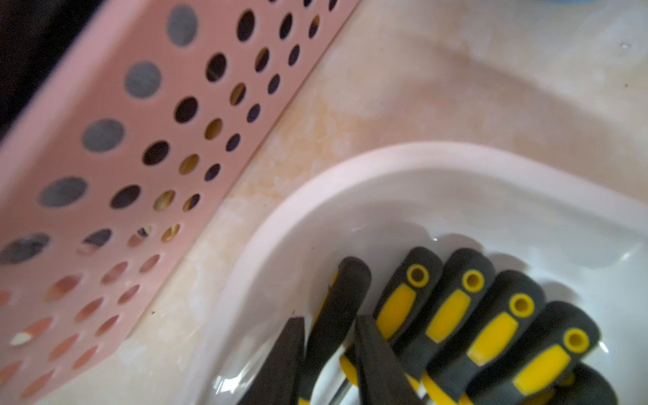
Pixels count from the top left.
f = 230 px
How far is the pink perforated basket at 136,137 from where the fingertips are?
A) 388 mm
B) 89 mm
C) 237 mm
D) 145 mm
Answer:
B
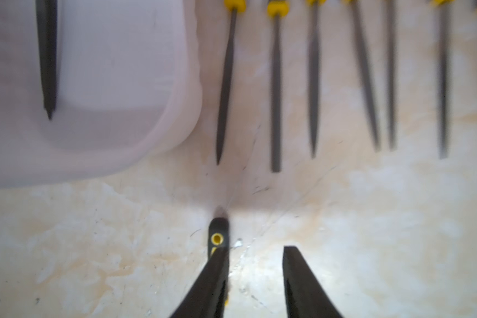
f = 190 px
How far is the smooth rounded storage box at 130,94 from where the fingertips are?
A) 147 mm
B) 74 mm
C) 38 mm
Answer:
A
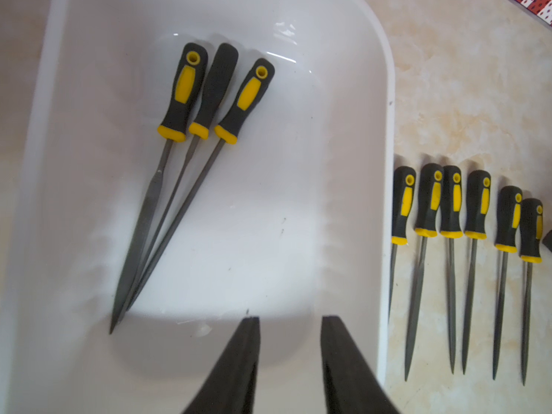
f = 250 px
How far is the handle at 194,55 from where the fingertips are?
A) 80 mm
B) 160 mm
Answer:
B
